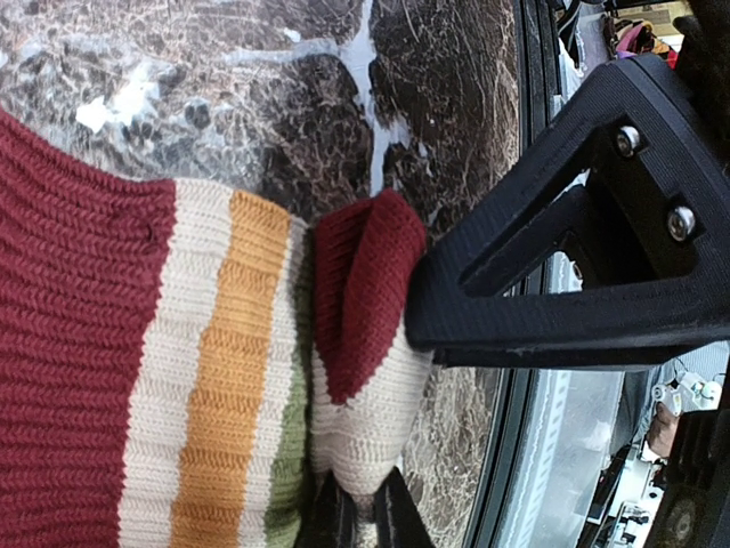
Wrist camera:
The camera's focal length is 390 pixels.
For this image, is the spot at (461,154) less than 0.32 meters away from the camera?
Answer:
yes
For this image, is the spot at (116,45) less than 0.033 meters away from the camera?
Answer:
no
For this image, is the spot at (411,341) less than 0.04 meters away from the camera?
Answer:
no
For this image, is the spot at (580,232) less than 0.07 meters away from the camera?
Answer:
no
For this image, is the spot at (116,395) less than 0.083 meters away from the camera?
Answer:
yes
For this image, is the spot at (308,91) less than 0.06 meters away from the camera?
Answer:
no
